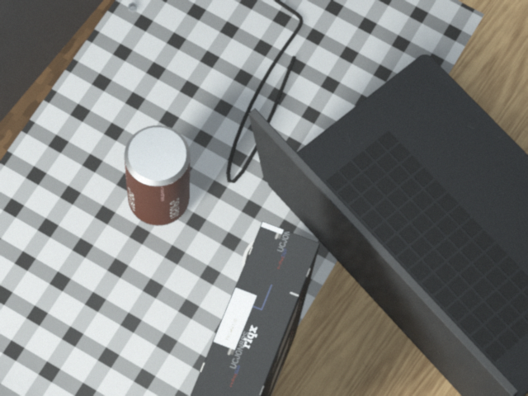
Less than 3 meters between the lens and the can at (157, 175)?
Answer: Yep.
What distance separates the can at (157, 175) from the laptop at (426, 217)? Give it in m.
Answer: About 0.31 meters.
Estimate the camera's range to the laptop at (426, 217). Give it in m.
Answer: About 1.56 meters.
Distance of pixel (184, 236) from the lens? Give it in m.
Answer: About 1.55 meters.
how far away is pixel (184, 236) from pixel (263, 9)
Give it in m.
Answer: About 0.29 meters.
